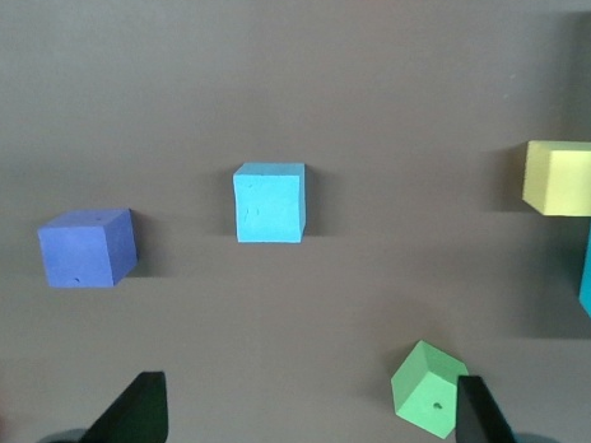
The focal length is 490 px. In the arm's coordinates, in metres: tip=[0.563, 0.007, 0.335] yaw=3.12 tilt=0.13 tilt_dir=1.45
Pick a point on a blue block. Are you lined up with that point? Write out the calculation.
Blue block: at (85, 243)
Going straight down, the gripper lands at: (337, 183)
Offset right in the picture: about -0.231 m
Offset up in the picture: about -0.041 m
Picture right, in the arm's axes = (cos(yaw), sin(yaw)) = (cos(3.12), sin(3.12)) = (-1.000, 0.022)
Picture up, in the arm's axes = (-sin(yaw), cos(yaw)) = (-0.022, -1.000)
Move = offset right * picture right + offset up * picture up = -0.231 * (-1.000, 0.022) + (-0.041) * (-0.022, -1.000) = (0.232, 0.036) m
New position = tip + move = (0.563, 0.007) + (0.232, 0.036) = (0.795, 0.043) m
Length of the move = sqrt(0.232^2 + 0.036^2) = 0.235 m
Lined up (within 0.02 m)? 0.235 >= 0.02, so no
